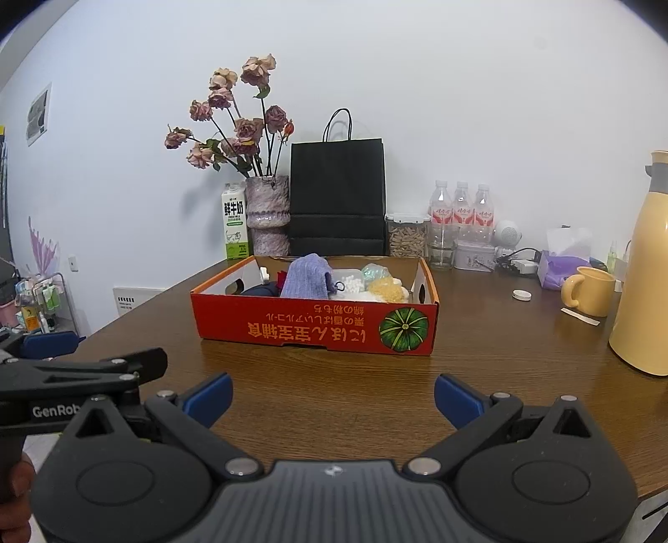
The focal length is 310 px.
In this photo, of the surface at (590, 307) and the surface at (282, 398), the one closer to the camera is the surface at (282, 398).
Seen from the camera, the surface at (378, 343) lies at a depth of 37.1 centimetres.
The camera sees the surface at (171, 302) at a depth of 56.6 centimetres.
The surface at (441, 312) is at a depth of 49.1 centimetres.
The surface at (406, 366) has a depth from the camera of 35.1 centimetres.
